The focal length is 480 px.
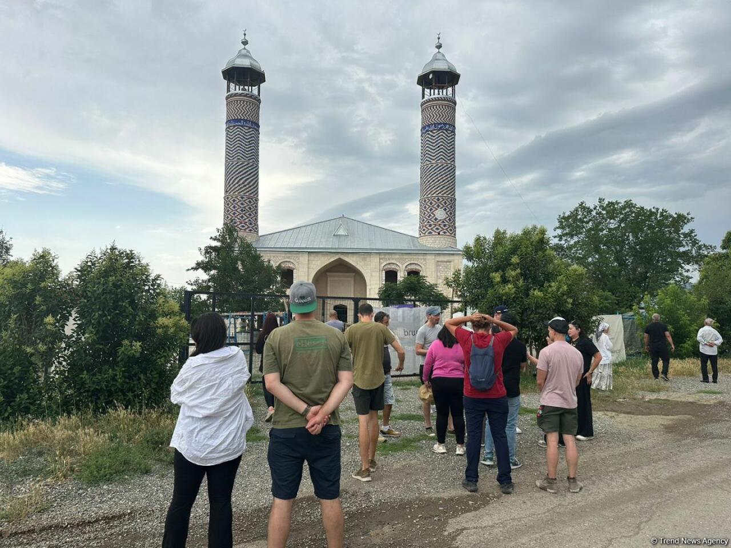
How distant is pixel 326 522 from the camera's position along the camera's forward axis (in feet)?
8.91

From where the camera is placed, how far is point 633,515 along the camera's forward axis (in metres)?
3.63

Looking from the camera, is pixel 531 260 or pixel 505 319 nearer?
pixel 505 319

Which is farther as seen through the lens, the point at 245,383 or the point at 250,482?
the point at 250,482

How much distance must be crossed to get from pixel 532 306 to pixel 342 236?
87.0 ft

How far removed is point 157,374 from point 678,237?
37.8 m

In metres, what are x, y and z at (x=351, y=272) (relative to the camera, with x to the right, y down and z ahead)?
(-1.09, -0.11, 37.47)

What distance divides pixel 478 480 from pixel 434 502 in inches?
23.3

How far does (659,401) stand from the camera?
8.65 meters

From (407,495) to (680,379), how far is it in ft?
33.5

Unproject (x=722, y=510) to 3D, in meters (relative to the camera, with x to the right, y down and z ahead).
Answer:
(2.75, 1.82, 3.71)

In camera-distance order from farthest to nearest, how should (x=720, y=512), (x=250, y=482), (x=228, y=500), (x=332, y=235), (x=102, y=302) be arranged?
(x=332, y=235)
(x=102, y=302)
(x=250, y=482)
(x=720, y=512)
(x=228, y=500)

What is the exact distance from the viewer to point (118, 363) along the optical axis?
6164 millimetres

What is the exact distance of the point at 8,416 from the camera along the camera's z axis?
5.68 meters

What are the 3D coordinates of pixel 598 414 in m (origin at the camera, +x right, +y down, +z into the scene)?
(3.58, 2.17, 7.43)

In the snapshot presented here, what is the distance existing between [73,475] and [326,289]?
33.0m

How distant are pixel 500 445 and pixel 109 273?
5285mm

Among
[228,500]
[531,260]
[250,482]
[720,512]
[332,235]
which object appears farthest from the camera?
[332,235]

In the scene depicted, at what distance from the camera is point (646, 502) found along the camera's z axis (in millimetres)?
3916

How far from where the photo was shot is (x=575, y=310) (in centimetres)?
1126

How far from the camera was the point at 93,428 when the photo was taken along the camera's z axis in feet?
18.0

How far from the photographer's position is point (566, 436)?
169 inches

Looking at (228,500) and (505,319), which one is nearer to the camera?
(228,500)
